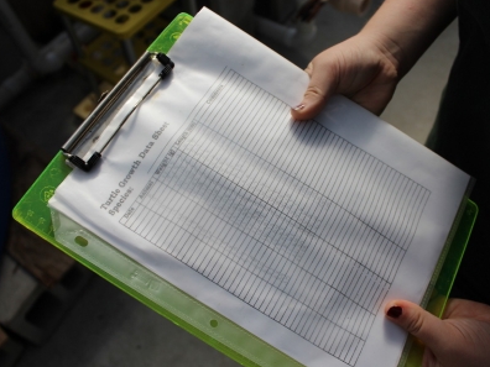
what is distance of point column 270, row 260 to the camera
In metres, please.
Approximately 0.420 m
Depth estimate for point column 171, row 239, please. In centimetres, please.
Approximately 40.8 cm
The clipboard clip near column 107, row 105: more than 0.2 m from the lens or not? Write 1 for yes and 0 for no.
1
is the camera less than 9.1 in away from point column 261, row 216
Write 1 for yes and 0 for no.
0
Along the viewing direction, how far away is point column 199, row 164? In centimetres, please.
Approximately 42.5 cm
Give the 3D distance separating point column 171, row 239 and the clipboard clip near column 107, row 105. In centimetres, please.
Approximately 12.9 cm
